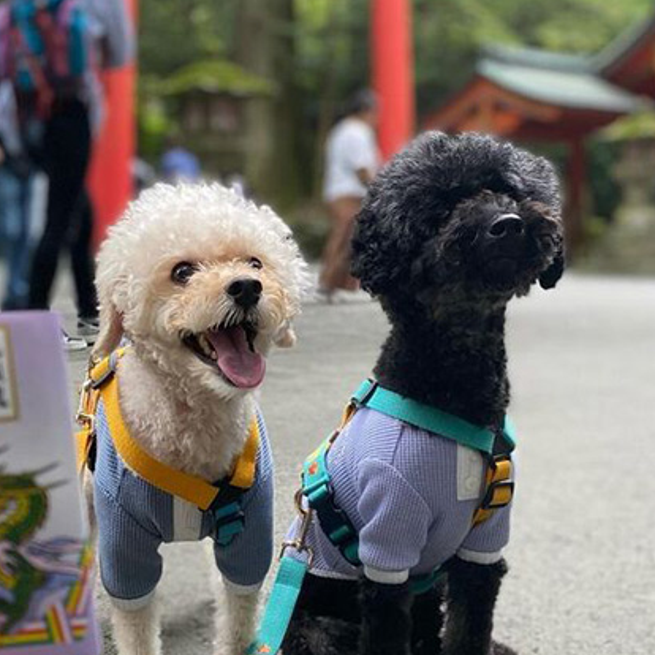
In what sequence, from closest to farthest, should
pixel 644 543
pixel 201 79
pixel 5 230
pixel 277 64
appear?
pixel 644 543 < pixel 5 230 < pixel 201 79 < pixel 277 64

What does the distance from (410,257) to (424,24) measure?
17217 mm

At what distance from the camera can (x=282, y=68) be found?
17.3 meters

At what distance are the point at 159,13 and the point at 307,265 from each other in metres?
19.0

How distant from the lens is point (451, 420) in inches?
59.8

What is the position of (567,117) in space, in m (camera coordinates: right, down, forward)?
(4.12, -3.61, 16.58)

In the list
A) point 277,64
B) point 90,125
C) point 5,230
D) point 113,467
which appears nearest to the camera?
point 113,467

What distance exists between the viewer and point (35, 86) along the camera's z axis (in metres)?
3.46

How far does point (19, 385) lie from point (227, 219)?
1.86 feet

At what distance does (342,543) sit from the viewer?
1.62 meters

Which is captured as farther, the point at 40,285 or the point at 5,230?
the point at 5,230

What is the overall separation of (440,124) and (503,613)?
15.8 m

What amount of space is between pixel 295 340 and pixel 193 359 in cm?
22

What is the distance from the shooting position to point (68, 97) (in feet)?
11.4

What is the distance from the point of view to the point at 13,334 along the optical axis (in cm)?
90

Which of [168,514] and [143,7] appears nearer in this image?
[168,514]

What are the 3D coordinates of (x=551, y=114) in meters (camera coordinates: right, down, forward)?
(3.66, -3.48, 15.75)

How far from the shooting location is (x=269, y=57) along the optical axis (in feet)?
55.9

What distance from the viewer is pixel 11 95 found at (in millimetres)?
3637

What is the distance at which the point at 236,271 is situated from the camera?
1.34 m

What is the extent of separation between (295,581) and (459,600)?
297 mm

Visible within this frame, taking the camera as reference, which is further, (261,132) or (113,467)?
(261,132)

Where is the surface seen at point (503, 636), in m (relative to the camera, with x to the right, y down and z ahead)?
(0.41, 0.71, 2.23)
